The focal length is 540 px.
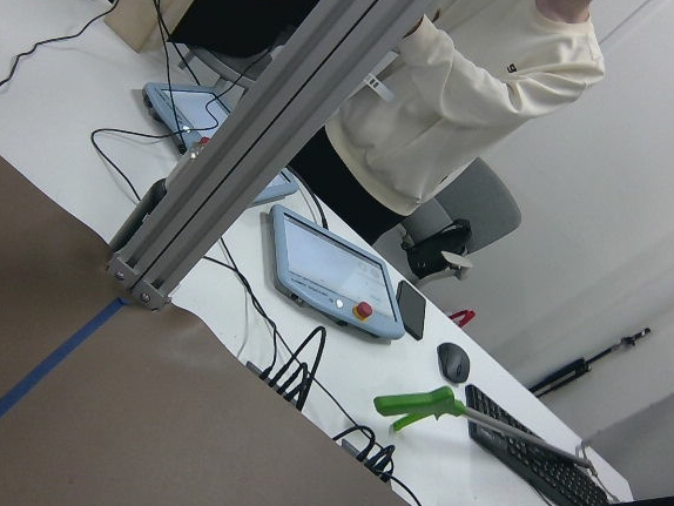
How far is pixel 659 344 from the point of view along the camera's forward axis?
2203 mm

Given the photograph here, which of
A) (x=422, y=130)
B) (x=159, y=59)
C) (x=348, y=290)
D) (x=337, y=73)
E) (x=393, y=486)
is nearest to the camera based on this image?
(x=337, y=73)

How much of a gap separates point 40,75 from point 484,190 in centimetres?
175.4

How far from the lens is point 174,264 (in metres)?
0.528

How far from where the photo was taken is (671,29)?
2.108 m

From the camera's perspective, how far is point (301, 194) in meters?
1.211

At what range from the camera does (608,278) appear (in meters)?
2.458

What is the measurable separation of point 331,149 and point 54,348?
1.117 meters

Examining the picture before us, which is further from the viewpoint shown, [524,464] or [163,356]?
[524,464]

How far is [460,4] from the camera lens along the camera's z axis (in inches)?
54.36

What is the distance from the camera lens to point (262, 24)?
5.165ft

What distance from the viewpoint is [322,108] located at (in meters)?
0.435

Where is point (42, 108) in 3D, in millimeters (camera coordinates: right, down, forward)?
(-441, -217, 809)

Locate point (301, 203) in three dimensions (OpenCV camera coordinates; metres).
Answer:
(-0.077, -0.106, 1.173)

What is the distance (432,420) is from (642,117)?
6.114 ft

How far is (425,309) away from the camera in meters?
1.261

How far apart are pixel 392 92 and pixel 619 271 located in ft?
5.297

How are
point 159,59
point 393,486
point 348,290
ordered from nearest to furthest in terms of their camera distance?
1. point 393,486
2. point 348,290
3. point 159,59

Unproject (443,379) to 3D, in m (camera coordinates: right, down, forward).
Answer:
(0.215, 0.256, 1.104)

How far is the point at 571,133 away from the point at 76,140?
2.104 metres

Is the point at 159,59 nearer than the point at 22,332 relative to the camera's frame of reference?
No

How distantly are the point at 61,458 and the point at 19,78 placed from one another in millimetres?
648
